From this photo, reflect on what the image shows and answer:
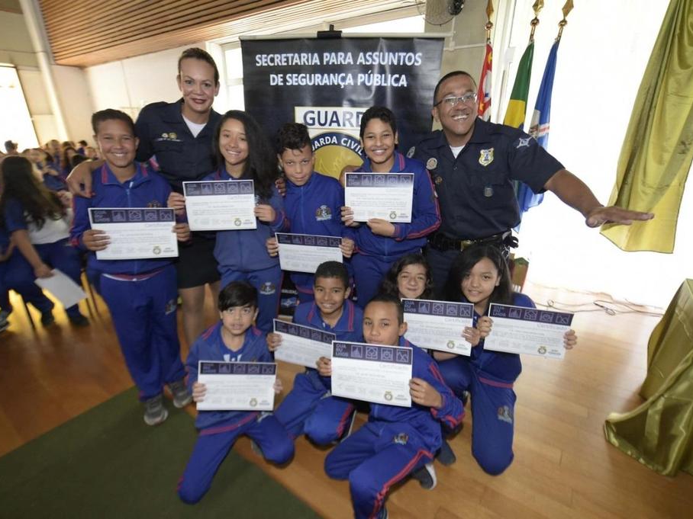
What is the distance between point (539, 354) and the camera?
1754 mm

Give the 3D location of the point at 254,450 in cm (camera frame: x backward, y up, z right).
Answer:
(-203, -114, -55)

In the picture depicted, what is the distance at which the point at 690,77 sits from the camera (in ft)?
8.97

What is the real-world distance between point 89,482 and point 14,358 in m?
1.89

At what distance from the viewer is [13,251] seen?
3.25 metres

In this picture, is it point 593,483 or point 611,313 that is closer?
point 593,483

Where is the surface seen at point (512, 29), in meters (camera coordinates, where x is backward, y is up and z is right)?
(-3.38, 2.30, 1.66)

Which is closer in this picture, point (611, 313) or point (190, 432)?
point (190, 432)

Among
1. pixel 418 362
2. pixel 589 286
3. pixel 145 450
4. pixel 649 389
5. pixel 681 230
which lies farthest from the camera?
pixel 589 286

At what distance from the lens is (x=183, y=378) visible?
8.01ft

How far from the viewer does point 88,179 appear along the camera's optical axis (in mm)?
1881

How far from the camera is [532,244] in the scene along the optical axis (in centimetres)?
406

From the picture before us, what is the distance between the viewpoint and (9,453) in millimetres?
2036

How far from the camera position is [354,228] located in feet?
7.46

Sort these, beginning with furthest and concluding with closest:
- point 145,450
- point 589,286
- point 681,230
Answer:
point 589,286 → point 681,230 → point 145,450

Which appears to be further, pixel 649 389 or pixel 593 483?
pixel 649 389

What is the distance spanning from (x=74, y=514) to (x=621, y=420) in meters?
3.07

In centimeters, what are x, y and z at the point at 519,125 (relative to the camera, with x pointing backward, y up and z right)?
(-339, 135, 173)

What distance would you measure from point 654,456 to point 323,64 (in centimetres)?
355

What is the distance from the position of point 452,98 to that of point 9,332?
14.7ft

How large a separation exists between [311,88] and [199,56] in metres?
1.19

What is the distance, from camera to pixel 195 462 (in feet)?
5.89

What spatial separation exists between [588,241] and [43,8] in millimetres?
13431
